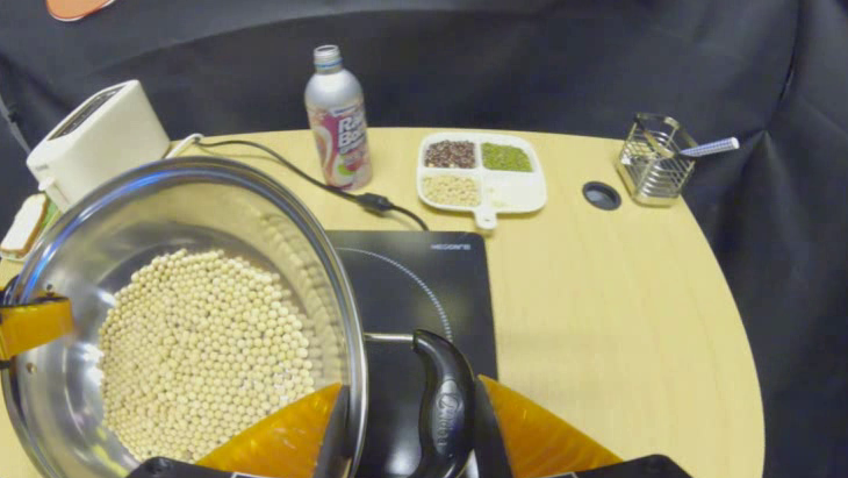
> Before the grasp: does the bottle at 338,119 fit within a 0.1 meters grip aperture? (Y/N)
Y
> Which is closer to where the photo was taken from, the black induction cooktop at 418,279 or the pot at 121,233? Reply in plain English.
Of the black induction cooktop at 418,279 and the pot at 121,233, nearest the camera position is the pot.
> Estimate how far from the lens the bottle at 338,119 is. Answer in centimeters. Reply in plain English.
The distance from the camera to the bottle at 338,119 is 37.4 centimeters.
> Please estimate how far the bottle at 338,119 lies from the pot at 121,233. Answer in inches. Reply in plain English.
A straight line from the bottle at 338,119 to the pot at 121,233 would be 9.9 inches long.
